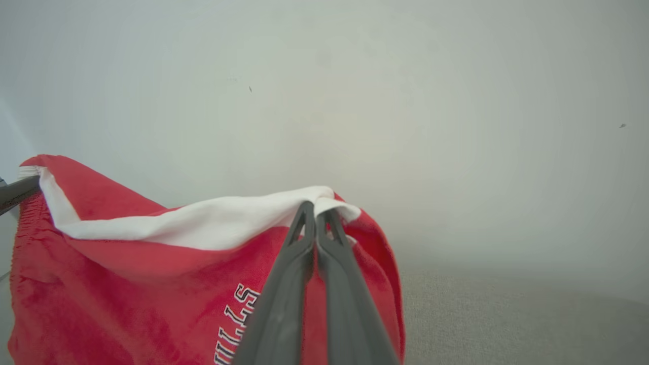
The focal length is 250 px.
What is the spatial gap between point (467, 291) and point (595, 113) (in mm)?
287

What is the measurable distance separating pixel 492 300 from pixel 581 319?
100mm

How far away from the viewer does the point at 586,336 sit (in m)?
0.260

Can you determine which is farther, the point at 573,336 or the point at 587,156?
the point at 587,156

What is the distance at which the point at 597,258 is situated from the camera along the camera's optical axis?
1.275 ft

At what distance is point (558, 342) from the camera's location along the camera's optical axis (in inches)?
10.04

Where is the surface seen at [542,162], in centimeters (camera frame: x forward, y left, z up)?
(35.2, -31.9, 5.7)

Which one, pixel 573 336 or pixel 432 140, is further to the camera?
pixel 432 140

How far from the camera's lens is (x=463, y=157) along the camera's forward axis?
380 millimetres

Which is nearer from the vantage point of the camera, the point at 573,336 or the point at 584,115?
the point at 573,336

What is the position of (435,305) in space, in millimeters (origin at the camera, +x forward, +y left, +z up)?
(307, -139, -130)

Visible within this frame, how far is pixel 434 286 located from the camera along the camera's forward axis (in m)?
0.334

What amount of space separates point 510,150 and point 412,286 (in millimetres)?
246

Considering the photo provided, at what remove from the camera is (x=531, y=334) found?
10.42 inches

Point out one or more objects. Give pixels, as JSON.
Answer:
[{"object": "garment", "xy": [151, 284]}]

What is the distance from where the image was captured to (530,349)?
0.825 feet

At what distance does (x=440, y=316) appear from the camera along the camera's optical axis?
292 millimetres

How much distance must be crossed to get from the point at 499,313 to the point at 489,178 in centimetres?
19.9
